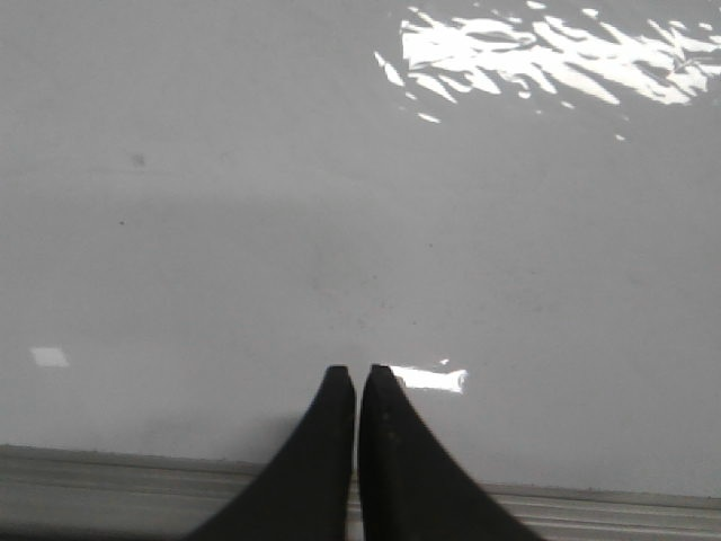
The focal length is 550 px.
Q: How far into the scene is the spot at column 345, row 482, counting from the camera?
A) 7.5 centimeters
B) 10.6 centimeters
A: A
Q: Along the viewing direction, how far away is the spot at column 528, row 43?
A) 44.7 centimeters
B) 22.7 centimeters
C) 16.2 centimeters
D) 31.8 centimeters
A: C
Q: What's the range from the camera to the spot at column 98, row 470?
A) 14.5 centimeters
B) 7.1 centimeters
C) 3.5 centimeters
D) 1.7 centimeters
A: A
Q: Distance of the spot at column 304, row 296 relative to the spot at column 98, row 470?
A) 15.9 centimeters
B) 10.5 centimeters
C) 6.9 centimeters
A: C
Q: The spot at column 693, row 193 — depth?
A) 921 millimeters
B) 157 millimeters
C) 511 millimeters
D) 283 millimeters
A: B
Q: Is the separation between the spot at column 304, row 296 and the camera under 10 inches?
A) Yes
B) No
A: A
